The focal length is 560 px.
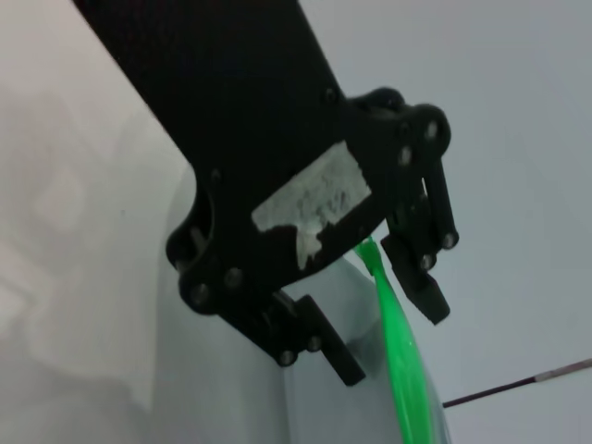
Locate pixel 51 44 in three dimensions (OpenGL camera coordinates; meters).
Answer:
(-0.153, 0.109, -0.346)

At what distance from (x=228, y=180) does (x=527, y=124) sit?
0.343 metres

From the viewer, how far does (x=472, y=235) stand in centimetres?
42.7

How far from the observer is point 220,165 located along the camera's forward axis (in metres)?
0.123

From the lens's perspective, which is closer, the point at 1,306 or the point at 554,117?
the point at 1,306

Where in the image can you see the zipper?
[407,389]

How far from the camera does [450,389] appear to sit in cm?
42.5

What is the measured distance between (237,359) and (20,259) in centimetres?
14.1

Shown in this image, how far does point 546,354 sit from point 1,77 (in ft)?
1.241

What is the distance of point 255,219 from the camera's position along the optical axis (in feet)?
0.439

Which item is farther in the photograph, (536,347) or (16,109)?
(536,347)

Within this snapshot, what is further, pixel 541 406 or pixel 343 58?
pixel 343 58

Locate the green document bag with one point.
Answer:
[305,406]

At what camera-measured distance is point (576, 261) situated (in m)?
0.378

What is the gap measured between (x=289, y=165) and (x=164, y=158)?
10.56 inches

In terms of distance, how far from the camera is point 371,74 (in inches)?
19.87

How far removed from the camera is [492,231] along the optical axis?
0.417 m

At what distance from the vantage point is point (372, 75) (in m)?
0.504

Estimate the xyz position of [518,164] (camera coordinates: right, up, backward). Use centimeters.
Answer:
(15.7, 4.3, -41.1)
